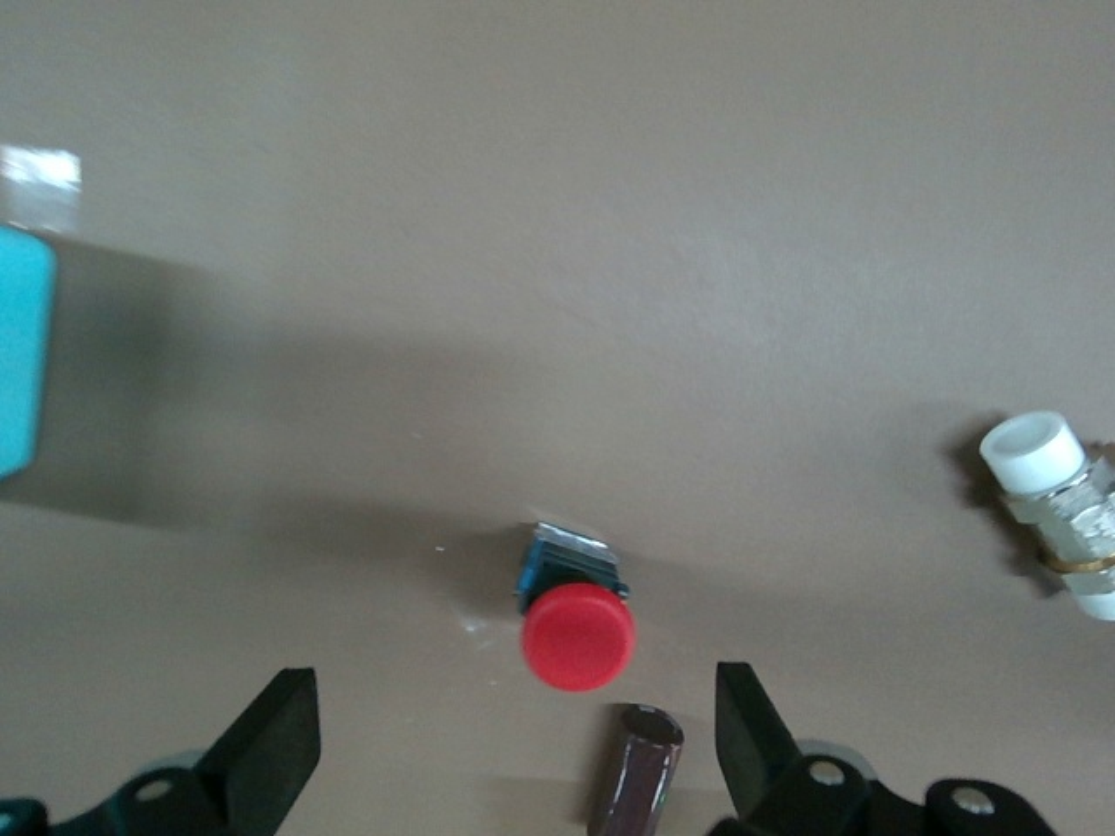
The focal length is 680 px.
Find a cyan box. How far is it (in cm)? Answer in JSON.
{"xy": [16, 349], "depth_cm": 24.4}
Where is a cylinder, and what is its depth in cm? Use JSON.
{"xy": [635, 793], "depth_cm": 29.9}
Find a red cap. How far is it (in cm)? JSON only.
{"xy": [575, 638], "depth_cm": 22.2}
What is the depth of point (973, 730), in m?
0.327
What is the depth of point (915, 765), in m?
0.328
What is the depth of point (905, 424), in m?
0.300
